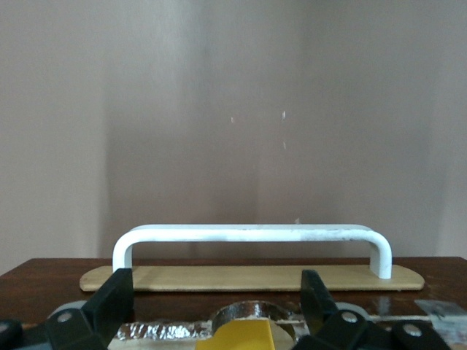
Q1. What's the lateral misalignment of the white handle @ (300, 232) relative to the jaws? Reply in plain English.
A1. With respect to the gripper tips, the lateral displacement of the white handle @ (300, 232) is 5.4 cm right.

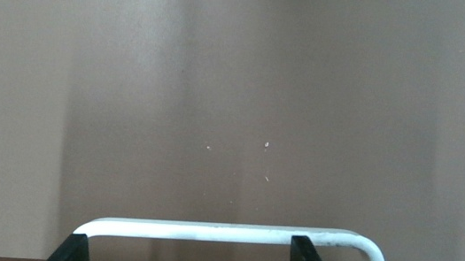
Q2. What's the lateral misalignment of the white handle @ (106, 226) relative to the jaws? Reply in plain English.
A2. With respect to the gripper tips, the lateral displacement of the white handle @ (106, 226) is 4.3 cm left.

